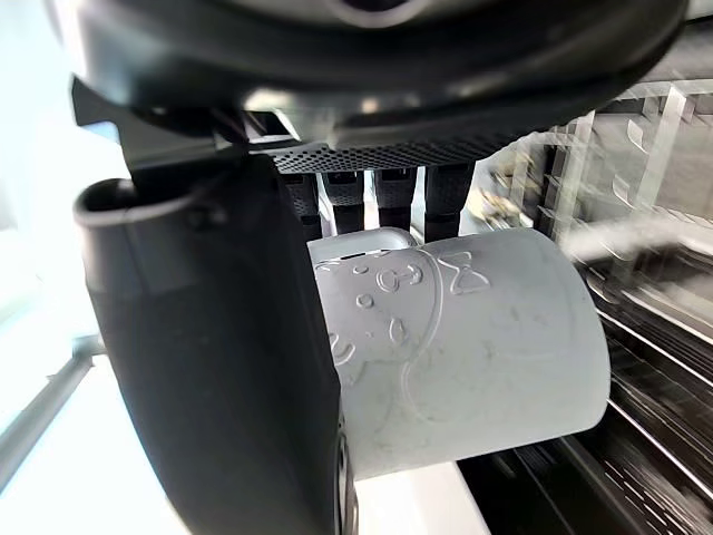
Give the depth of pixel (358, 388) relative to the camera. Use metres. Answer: 0.086 metres
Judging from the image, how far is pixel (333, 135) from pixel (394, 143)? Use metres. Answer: 0.012 metres
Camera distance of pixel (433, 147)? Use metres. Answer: 0.079 metres
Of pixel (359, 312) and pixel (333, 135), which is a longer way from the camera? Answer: pixel (359, 312)
